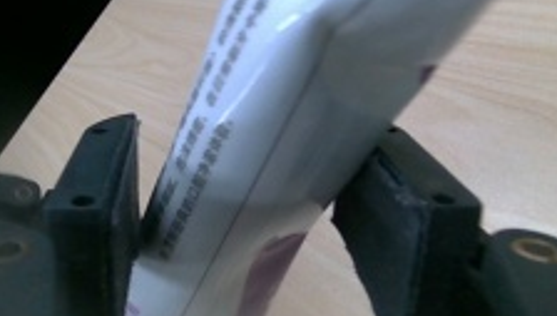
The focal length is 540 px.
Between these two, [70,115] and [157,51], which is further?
[70,115]

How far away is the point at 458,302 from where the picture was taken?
8.2cm

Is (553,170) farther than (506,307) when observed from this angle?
Yes

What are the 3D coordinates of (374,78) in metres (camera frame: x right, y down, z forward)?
(0.012, -0.010, 0.072)

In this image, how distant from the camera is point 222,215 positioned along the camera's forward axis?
0.272 feet

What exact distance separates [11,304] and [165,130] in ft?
0.909

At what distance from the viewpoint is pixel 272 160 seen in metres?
0.078

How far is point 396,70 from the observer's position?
0.072 meters

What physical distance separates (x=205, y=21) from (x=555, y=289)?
12.98 inches

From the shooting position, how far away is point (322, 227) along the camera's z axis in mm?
223

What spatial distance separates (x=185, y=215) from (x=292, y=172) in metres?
0.019

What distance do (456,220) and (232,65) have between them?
0.037 m

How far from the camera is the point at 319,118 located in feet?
0.246

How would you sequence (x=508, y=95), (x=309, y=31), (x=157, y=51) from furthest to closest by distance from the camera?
1. (x=157, y=51)
2. (x=508, y=95)
3. (x=309, y=31)

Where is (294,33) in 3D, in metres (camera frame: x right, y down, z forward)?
(0.002, -0.015, 0.067)

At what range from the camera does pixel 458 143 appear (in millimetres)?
206

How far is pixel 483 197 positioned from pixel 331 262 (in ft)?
0.190

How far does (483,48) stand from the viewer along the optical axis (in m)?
0.220

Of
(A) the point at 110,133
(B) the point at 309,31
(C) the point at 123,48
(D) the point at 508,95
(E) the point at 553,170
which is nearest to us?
(B) the point at 309,31

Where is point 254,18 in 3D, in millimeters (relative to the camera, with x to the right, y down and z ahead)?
(-3, -18, 71)

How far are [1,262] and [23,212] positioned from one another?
0.092m

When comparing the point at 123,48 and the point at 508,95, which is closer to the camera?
the point at 508,95

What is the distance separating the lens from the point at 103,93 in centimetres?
41.6
